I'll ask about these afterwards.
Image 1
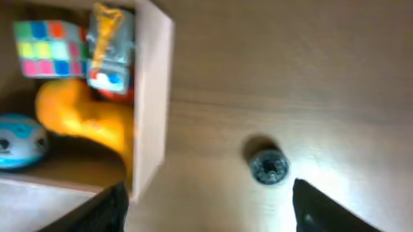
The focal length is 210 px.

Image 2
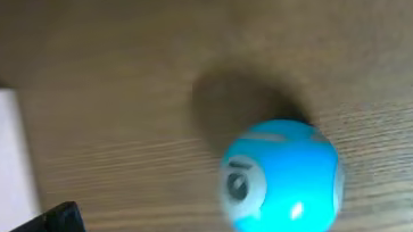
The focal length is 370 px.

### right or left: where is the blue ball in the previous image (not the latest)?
left

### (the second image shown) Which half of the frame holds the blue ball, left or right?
right

